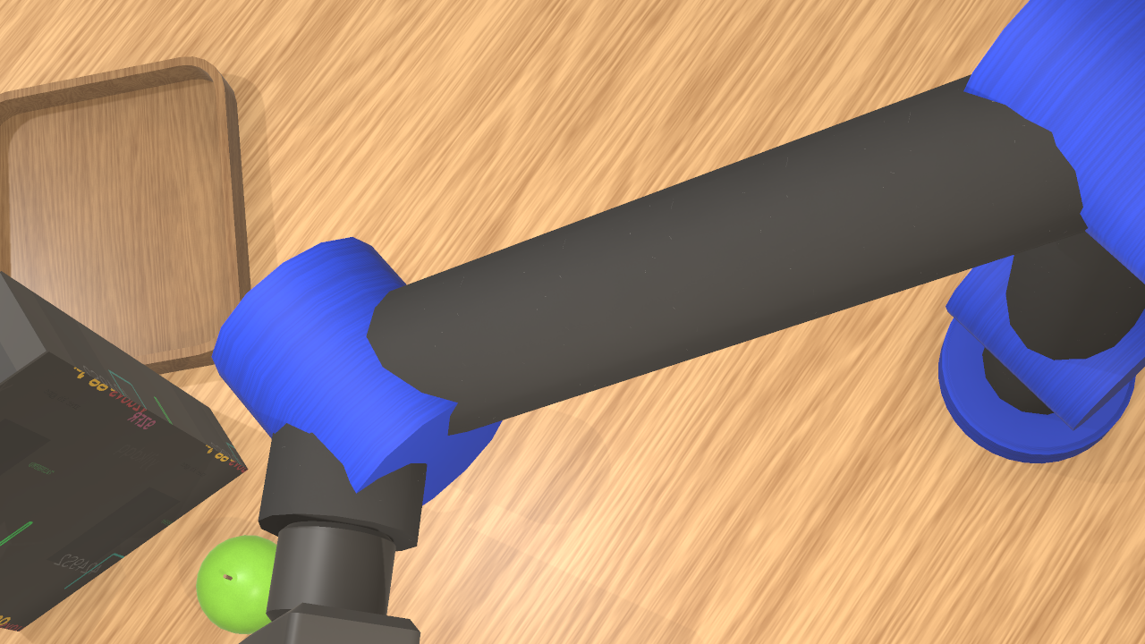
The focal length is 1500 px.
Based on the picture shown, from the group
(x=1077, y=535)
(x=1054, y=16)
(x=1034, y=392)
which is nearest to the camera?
(x=1054, y=16)

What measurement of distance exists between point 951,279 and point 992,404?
10.5 cm

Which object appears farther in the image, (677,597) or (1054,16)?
(677,597)

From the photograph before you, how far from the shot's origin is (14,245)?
1.145 meters

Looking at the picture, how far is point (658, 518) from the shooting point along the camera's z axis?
1.017 meters

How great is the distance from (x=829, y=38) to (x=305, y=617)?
2.212ft

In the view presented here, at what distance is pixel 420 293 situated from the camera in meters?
0.656

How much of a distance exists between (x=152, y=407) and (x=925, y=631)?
0.509m

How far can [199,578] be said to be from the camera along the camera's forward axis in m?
0.998

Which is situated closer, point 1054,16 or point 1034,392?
point 1054,16

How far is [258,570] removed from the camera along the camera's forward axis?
0.987 metres

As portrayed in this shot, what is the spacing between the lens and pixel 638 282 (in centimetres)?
60.4

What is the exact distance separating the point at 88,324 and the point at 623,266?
63.6cm

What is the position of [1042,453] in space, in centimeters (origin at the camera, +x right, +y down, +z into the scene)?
(30.1, 8.4, 96.3)

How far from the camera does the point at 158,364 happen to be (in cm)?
107.9

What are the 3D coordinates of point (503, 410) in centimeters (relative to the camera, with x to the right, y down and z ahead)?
(-3.0, 3.9, 65.3)

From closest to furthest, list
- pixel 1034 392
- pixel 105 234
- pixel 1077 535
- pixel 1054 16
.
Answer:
pixel 1054 16 → pixel 1034 392 → pixel 1077 535 → pixel 105 234

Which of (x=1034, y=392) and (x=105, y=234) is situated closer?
(x=1034, y=392)

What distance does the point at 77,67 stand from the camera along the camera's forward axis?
118.8cm

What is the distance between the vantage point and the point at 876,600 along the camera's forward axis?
98.1cm

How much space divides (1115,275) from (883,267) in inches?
5.66

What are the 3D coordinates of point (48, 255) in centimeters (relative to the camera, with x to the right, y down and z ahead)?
(-39.6, -5.0, 113.8)

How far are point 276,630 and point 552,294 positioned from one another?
17.6 cm
